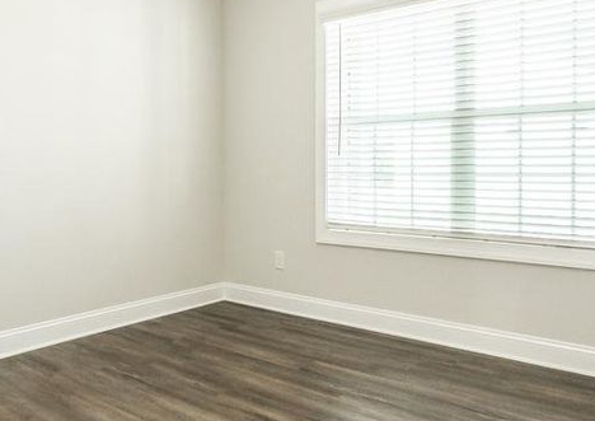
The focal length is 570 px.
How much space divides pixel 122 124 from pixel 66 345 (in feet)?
4.83

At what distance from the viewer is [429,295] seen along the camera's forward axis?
369 centimetres

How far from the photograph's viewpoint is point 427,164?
146 inches

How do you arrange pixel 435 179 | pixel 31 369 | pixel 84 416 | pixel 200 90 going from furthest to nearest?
pixel 200 90
pixel 435 179
pixel 31 369
pixel 84 416

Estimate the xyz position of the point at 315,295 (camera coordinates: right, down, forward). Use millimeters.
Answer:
(114, 595, 4179)

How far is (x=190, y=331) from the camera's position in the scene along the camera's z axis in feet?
12.3

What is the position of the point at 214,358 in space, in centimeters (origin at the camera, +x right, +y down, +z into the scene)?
(-47, 81, 323)

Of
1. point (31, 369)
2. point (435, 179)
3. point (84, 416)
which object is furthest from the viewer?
point (435, 179)

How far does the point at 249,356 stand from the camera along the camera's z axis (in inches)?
129

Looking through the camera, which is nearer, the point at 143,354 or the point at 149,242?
the point at 143,354

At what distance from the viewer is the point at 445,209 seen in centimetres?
365

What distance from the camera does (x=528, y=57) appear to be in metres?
3.30

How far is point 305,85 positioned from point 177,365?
2.16 meters

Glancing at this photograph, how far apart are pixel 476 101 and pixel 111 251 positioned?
8.16 ft

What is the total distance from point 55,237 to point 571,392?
287cm

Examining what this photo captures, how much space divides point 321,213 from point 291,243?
1.13 feet

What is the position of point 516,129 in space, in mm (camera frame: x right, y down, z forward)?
(1217, -469, 3372)

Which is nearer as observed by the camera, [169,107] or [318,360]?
[318,360]

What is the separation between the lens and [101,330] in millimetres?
3654

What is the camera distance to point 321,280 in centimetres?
415

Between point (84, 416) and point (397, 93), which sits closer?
point (84, 416)

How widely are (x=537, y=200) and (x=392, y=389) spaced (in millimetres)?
1341

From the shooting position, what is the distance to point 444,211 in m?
3.66
